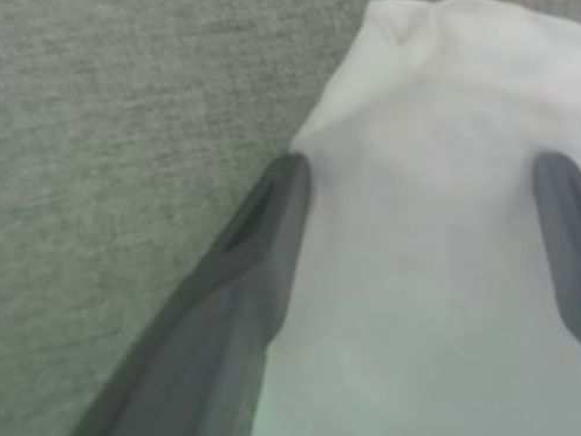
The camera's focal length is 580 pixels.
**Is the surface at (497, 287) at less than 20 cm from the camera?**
yes

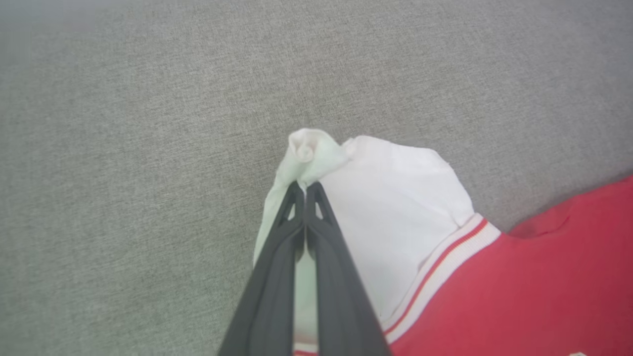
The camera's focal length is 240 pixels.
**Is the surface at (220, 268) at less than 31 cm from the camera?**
yes

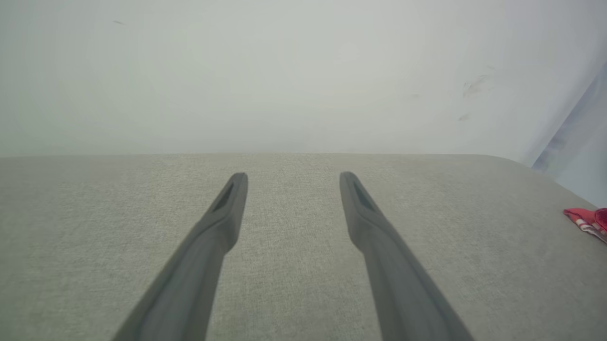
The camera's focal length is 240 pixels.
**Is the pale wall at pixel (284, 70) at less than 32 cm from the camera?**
no

